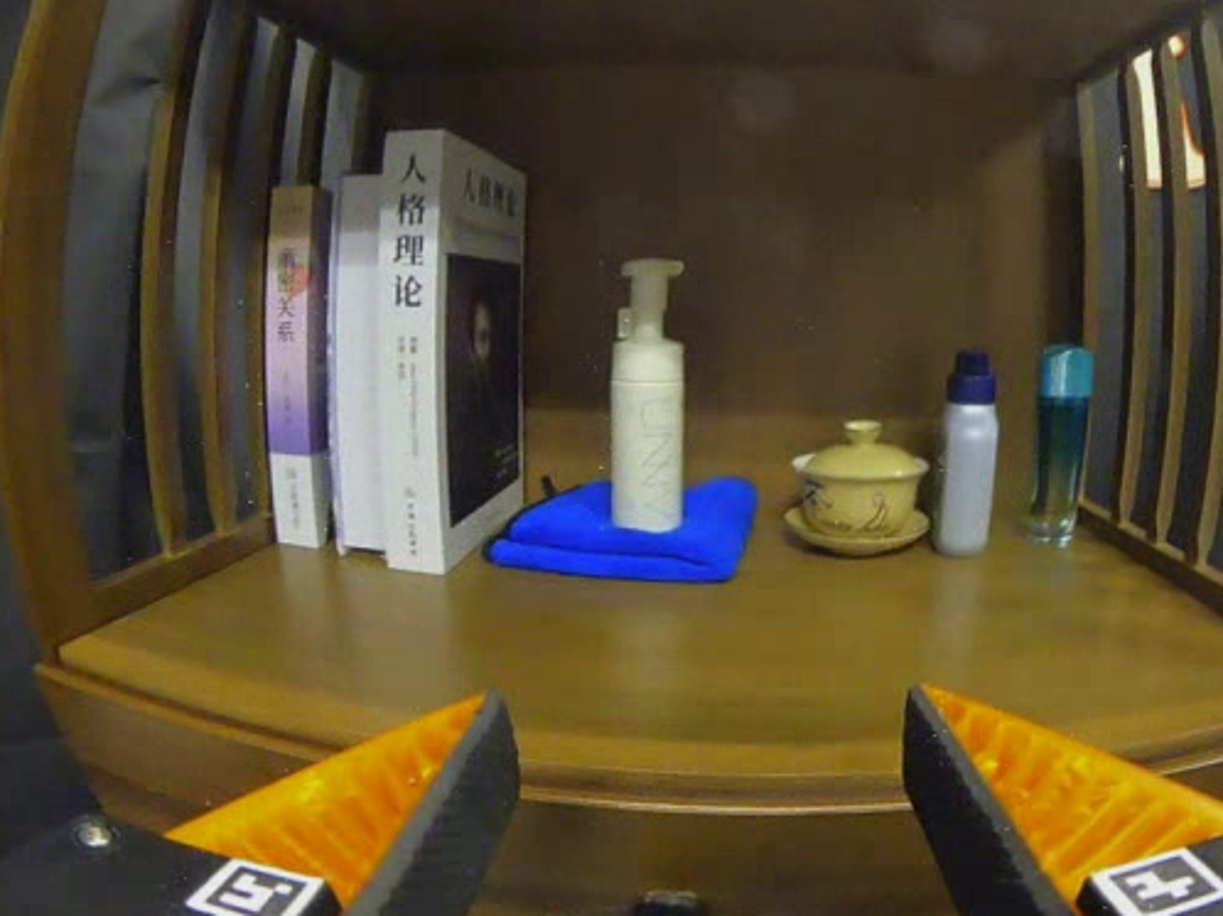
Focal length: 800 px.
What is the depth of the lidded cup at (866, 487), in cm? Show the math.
Physical span ≈ 7.2 cm
Endpoints: (796, 487), (919, 487)
Apparent span = 919 − 796 = 123 px
Depth = focal length × physical span ÷ apparent span = 800 × 7.2 ÷ 123 = 46.8 cm
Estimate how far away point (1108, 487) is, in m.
0.511
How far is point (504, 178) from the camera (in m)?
0.493
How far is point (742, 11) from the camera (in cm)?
43.4
